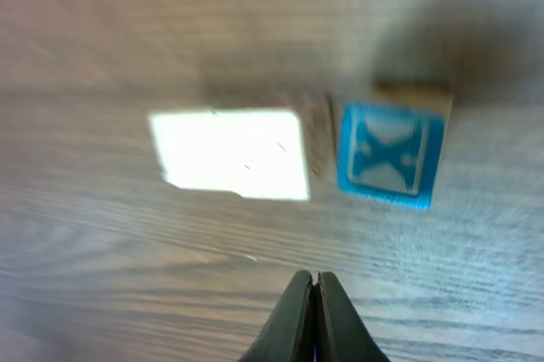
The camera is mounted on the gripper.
- Need depth of the blue-sided block from the camera. I need it in centimetres. Round it. Digits only.
= 11
- Any idea how wide the blue-sided block is, in centimetres? Round it. Digits only.
= 3
